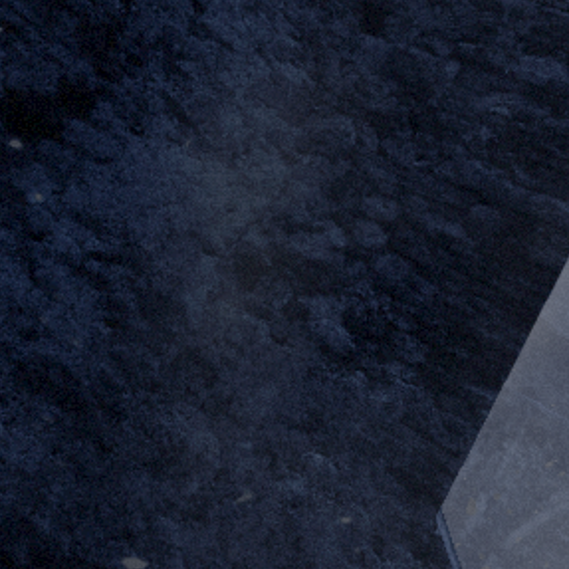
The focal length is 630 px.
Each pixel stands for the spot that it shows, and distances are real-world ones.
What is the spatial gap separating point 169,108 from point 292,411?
158 cm

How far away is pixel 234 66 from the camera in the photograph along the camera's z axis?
3.18 meters

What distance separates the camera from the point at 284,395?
9.99 ft

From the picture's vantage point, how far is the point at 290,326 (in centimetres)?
310

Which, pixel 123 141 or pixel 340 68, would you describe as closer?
pixel 123 141

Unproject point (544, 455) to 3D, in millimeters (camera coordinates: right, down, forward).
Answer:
(5891, 3791, 16396)

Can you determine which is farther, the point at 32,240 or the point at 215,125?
the point at 215,125

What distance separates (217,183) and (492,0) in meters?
1.68

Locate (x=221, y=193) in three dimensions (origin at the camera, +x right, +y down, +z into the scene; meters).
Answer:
(-0.34, -0.48, 3.26)

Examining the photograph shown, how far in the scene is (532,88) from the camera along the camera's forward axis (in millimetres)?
3077

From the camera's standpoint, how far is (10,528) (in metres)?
3.17

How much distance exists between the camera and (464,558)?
1607 centimetres

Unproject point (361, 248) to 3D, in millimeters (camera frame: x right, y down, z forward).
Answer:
(357, -187, 3116)

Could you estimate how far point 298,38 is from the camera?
327 centimetres

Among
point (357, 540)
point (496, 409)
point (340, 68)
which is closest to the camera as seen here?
point (357, 540)

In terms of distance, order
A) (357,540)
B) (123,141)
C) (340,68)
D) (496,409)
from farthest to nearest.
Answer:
(496,409) → (340,68) → (123,141) → (357,540)

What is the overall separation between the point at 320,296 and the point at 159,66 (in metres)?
1.40

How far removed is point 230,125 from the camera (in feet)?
10.6

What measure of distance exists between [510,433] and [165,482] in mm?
14350

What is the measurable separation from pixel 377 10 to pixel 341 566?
2.69 m

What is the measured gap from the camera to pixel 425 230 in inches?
121

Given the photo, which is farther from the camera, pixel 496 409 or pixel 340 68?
pixel 496 409

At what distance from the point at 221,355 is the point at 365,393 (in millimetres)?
691
